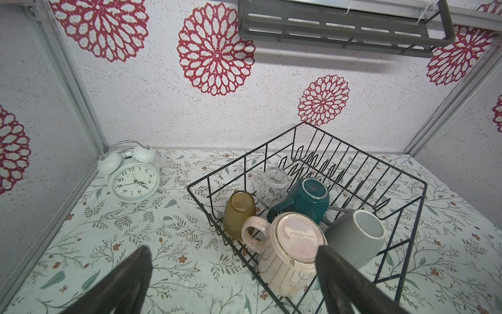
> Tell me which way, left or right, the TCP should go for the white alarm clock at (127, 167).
left
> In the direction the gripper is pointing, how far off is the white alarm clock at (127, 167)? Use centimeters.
roughly 25.2 cm
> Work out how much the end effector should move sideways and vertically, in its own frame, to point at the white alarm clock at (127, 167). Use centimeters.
left: 22.8 cm and down: 9.6 cm
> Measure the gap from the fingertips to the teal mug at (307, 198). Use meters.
roughly 0.255 m
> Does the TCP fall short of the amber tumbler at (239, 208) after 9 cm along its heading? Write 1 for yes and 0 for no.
1
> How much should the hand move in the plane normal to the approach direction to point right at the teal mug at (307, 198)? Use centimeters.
right: 12.4 cm and down: 12.1 cm
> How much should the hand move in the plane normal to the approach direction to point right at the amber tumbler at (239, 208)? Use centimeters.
right: 0.1 cm and down: 14.4 cm
